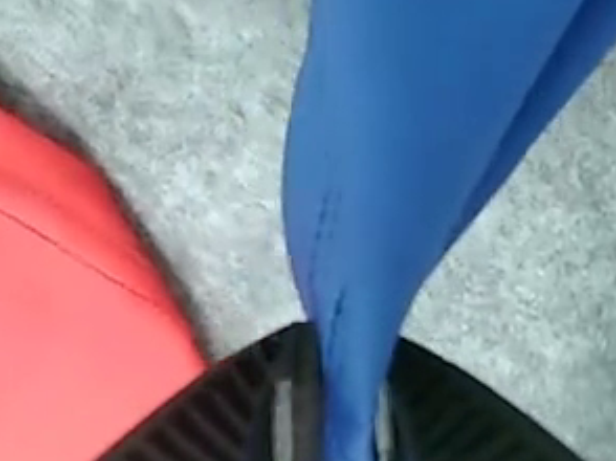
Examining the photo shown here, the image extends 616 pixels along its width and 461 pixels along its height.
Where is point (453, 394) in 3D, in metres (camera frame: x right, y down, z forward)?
(0.018, 0.021, 0.119)

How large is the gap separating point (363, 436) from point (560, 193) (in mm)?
90

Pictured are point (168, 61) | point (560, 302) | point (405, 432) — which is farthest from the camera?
point (560, 302)

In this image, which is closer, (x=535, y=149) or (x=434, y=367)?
(x=434, y=367)

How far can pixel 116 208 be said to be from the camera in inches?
7.74

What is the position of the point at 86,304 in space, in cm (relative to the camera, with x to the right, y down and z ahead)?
(-4.4, 1.5, 19.6)

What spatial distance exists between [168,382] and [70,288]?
2.9 cm

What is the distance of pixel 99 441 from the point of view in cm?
21.2

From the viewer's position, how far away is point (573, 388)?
21.7 cm

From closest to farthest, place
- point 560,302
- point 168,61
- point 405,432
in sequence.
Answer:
point 405,432, point 168,61, point 560,302

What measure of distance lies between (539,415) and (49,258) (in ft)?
0.379

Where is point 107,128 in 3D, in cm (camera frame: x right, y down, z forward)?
(-4.0, -2.0, 19.3)

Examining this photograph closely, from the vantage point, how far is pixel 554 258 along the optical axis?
0.202 metres

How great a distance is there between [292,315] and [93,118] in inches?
2.36

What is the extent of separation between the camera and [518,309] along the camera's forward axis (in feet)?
0.683

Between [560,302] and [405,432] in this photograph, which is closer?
[405,432]

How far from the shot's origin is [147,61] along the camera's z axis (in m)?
0.186

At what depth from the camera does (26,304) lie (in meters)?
0.195

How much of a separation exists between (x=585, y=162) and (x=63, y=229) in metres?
0.106

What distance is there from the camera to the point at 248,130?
0.192 meters

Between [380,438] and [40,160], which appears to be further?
[40,160]

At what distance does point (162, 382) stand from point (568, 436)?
96 millimetres

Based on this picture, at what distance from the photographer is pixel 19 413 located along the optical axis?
8.16 inches
